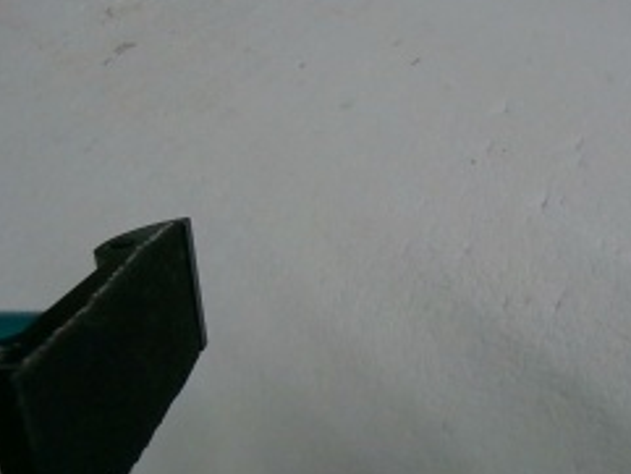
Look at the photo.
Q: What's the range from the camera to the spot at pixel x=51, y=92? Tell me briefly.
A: 0.244 m from the camera.
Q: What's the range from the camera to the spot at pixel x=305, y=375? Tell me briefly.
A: 0.148 m from the camera.
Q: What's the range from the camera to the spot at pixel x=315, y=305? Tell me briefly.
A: 0.158 m from the camera.
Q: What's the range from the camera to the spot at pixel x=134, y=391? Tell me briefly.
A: 0.079 m from the camera.
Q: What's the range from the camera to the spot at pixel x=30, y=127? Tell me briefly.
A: 0.233 m from the camera.
